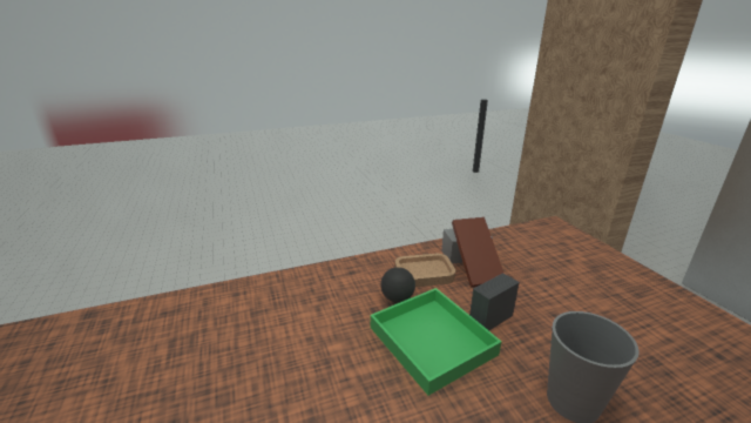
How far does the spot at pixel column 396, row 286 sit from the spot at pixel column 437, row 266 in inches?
6
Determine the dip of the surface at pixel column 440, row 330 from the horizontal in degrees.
0
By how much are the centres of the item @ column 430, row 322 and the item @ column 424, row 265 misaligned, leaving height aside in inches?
7
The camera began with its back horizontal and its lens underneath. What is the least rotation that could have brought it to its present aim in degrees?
64
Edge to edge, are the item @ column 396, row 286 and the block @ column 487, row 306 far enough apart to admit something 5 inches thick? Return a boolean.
false
